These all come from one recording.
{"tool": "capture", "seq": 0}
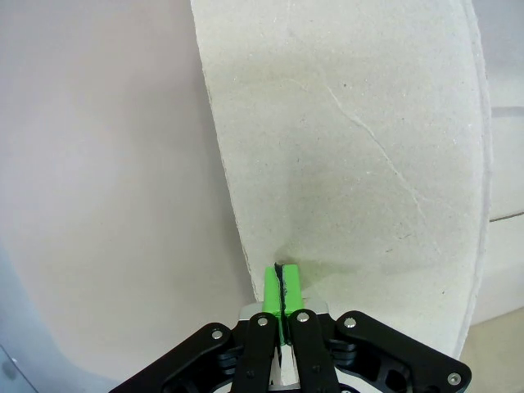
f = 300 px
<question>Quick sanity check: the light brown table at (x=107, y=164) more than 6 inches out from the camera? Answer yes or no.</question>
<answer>Yes</answer>
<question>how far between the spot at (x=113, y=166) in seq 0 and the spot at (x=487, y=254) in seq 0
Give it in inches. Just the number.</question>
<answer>13.2</answer>
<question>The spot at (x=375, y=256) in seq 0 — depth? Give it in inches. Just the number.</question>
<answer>5.5</answer>
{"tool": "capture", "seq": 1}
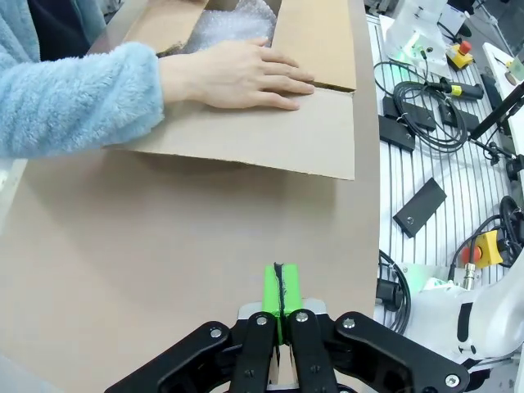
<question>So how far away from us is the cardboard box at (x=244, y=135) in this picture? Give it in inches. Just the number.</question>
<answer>13.0</answer>
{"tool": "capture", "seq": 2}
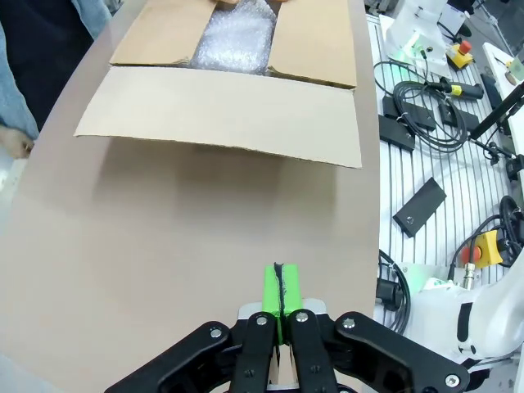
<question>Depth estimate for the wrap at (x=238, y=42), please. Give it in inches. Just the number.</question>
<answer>16.4</answer>
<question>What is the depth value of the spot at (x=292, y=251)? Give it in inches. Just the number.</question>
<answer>15.3</answer>
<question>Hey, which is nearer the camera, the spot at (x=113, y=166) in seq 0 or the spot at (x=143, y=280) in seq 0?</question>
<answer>spot at (x=113, y=166) in seq 0</answer>
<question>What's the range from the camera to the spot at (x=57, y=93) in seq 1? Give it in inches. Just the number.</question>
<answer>9.1</answer>
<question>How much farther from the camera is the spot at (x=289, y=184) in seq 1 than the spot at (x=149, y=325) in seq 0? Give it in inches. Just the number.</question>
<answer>5.6</answer>
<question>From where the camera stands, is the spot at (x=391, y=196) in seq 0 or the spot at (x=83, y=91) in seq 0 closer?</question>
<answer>spot at (x=391, y=196) in seq 0</answer>
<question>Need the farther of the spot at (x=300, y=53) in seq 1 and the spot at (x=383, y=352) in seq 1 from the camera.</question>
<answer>spot at (x=300, y=53) in seq 1</answer>
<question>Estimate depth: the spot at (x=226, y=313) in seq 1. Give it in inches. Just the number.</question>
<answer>14.0</answer>
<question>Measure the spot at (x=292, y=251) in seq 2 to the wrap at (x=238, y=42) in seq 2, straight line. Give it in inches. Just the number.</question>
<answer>12.8</answer>
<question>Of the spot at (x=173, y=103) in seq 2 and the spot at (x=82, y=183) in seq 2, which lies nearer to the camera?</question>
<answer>spot at (x=173, y=103) in seq 2</answer>
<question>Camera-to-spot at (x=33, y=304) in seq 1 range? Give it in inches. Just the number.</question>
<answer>13.0</answer>
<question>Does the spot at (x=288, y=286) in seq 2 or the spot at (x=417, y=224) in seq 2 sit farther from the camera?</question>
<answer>spot at (x=417, y=224) in seq 2</answer>
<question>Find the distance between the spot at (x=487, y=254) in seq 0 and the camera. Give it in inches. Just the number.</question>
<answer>8.2</answer>
